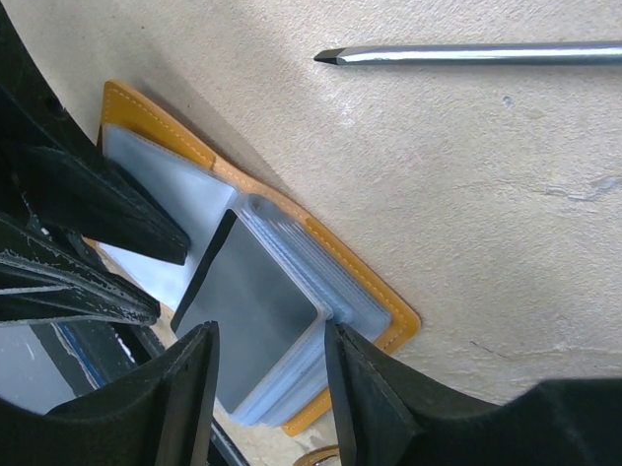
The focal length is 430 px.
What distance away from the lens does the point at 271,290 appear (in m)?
0.157

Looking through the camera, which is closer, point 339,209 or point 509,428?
point 509,428

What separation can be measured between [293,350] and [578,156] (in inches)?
4.24

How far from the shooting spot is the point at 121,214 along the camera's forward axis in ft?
0.587

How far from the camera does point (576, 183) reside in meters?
0.120

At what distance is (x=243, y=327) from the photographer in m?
0.171

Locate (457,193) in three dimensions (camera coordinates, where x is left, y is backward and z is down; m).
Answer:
(-0.045, -0.137, -0.012)

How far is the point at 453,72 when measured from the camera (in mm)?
126

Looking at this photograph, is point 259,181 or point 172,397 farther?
point 259,181

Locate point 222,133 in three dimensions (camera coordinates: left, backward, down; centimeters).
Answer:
(3.7, -17.8, -4.2)

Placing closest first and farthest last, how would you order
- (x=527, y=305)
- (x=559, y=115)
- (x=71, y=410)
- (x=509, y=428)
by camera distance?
(x=509, y=428) < (x=71, y=410) < (x=559, y=115) < (x=527, y=305)

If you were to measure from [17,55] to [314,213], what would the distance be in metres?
0.123

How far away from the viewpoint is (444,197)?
0.457 feet

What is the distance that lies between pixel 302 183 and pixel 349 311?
5.2cm

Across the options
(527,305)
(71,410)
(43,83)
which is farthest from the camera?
(43,83)

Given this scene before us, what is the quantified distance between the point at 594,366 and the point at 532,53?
0.092 m

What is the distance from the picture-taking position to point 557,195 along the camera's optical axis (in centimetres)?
12.3

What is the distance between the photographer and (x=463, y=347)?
0.153 meters

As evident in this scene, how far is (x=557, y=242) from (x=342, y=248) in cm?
6.9

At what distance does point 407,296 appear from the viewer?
15.8 cm

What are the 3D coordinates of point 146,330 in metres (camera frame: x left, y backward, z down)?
(0.106, -0.266, 0.063)

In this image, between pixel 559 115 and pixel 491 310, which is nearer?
pixel 559 115

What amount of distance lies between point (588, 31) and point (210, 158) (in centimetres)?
12.4
